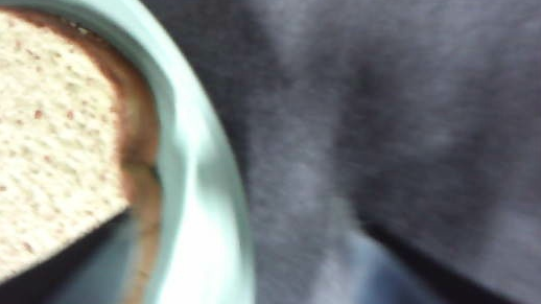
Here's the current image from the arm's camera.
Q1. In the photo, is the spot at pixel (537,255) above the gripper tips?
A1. No

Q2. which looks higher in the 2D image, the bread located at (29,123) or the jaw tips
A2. The bread located at (29,123)

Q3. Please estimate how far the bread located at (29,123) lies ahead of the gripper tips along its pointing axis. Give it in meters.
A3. 0.022m

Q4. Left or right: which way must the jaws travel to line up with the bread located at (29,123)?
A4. Left

